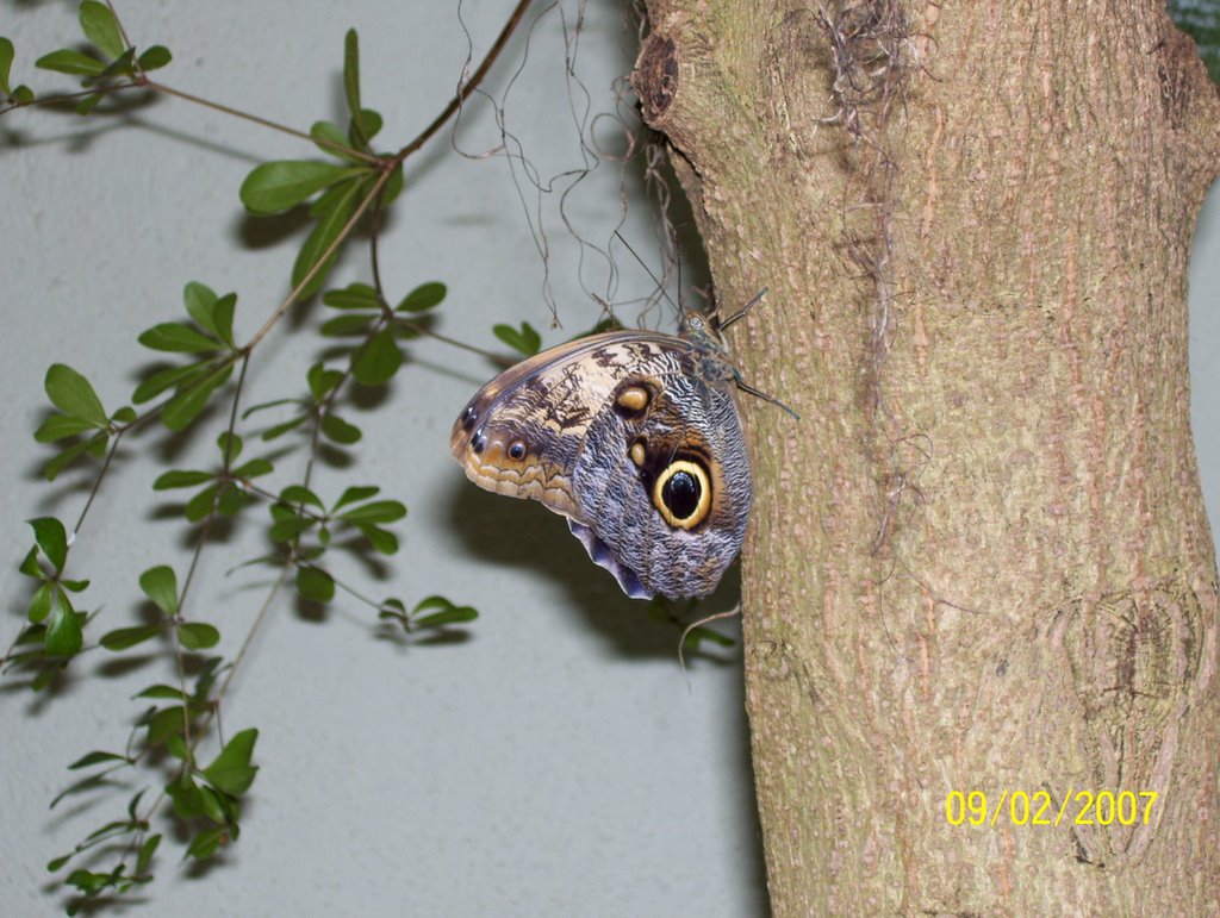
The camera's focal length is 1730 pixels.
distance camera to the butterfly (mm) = 505
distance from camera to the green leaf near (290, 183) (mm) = 621
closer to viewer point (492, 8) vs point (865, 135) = point (865, 135)
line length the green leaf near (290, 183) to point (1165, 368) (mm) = 311
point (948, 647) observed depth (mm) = 478
